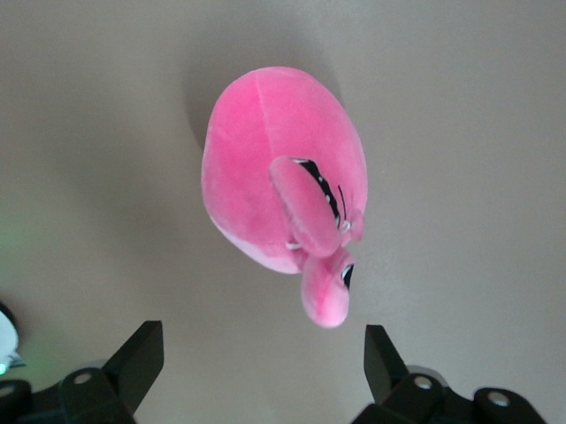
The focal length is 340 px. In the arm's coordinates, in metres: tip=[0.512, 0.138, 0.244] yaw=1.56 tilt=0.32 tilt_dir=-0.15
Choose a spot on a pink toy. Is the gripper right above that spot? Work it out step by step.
Pink toy: pixel (284, 181)
Going straight down, the gripper lands at: (276, 252)
Gap right in the picture ~ 0.009 m
Gap up in the picture ~ 0.066 m
Picture right, in the arm's axes = (cos(yaw), sin(yaw)) = (cos(1.56), sin(1.56)) = (0.011, 1.000)
Picture up, in the arm's axes = (-sin(yaw), cos(yaw)) = (-1.000, 0.011)
Move = gap right * picture right + gap up * picture up = 0.009 * (0.011, 1.000) + 0.066 * (-1.000, 0.011) = (-0.066, 0.010) m
Goal = tip + move = (0.512, 0.138) + (-0.066, 0.010) = (0.446, 0.148) m
Length of the move = sqrt((-0.066)**2 + 0.010**2) = 0.067 m
Lined up (within 0.02 m)? 0.067 >= 0.02, so no
